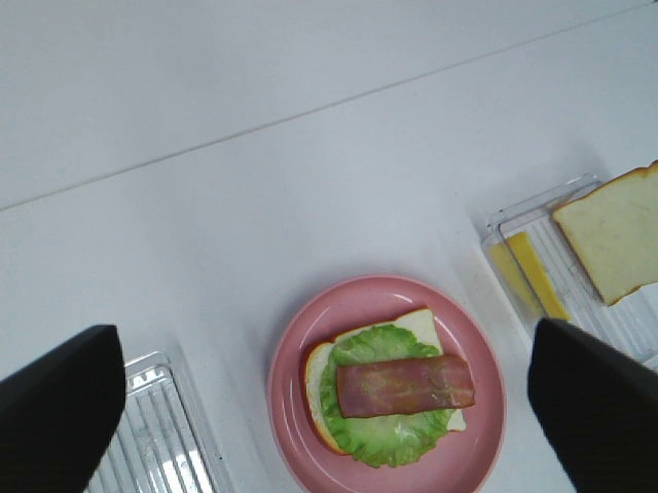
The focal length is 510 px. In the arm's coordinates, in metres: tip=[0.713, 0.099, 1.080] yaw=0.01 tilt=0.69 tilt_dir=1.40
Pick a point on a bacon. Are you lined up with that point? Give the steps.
Bacon: at (418, 384)
Where the gripper would land, going straight down: (258, 378)
Gap right in the image ≈ 0.137 m
Gap up in the image ≈ -0.004 m
Image right, in the arm's axes = (cos(yaw), sin(yaw)) = (cos(0.01), sin(0.01)) = (1.000, 0.010)
Image up, in the arm's axes = (-sin(yaw), cos(yaw)) = (-0.010, 1.000)
Move = gap right × image right + gap up × image up = 0.137 × (1.000, 0.010) + (-0.004) × (-0.010, 1.000) = (0.137, -0.003) m
Target = tip + move = (0.713, 0.099) + (0.137, -0.003) = (0.850, 0.096) m
Distance to move = √(0.137² + (-0.003)²) = 0.137 m
Lined up (within 0.02 m)? 0.137 ≥ 0.02, so no
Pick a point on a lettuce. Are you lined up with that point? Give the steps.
Lettuce: at (396, 441)
Where the gripper would land, going straight down: (258, 378)
Gap right in the image ≈ 0.118 m
Gap up in the image ≈ -0.049 m
Image right, in the arm's axes = (cos(yaw), sin(yaw)) = (cos(0.01), sin(0.01)) = (1.000, 0.010)
Image up, in the arm's axes = (-sin(yaw), cos(yaw)) = (-0.010, 1.000)
Move = gap right × image right + gap up × image up = 0.118 × (1.000, 0.010) + (-0.049) × (-0.010, 1.000) = (0.118, -0.048) m
Target = tip + move = (0.713, 0.099) + (0.118, -0.048) = (0.831, 0.051) m
Distance to move = √(0.118² + (-0.048)²) = 0.127 m
Lined up (within 0.02 m)? 0.127 ≥ 0.02, so no
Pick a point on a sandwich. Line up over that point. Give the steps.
Sandwich: at (387, 394)
Where the gripper would land, going straight down: (258, 378)
Gap right in the image ≈ 0.109 m
Gap up in the image ≈ -0.013 m
Image right, in the arm's axes = (cos(yaw), sin(yaw)) = (cos(0.01), sin(0.01)) = (1.000, 0.010)
Image up, in the arm's axes = (-sin(yaw), cos(yaw)) = (-0.010, 1.000)
Move = gap right × image right + gap up × image up = 0.109 × (1.000, 0.010) + (-0.013) × (-0.010, 1.000) = (0.109, -0.012) m
Target = tip + move = (0.713, 0.099) + (0.109, -0.012) = (0.822, 0.087) m
Distance to move = √(0.109² + (-0.012)²) = 0.110 m
Lined up already (within 0.02 m)? 0.110 ≥ 0.02, so no
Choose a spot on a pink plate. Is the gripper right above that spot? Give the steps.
Pink plate: at (455, 467)
Where the gripper would land, going straight down: (258, 378)
Gap right in the image ≈ 0.175 m
Gap up in the image ≈ -0.073 m
Image right, in the arm's axes = (cos(yaw), sin(yaw)) = (cos(0.01), sin(0.01)) = (1.000, 0.010)
Image up, in the arm's axes = (-sin(yaw), cos(yaw)) = (-0.010, 1.000)
Move = gap right × image right + gap up × image up = 0.175 × (1.000, 0.010) + (-0.073) × (-0.010, 1.000) = (0.176, -0.071) m
Target = tip + move = (0.713, 0.099) + (0.176, -0.071) = (0.889, 0.028) m
Distance to move = √(0.176² + (-0.071)²) = 0.190 m
Lined up (within 0.02 m)? 0.190 ≥ 0.02, so no
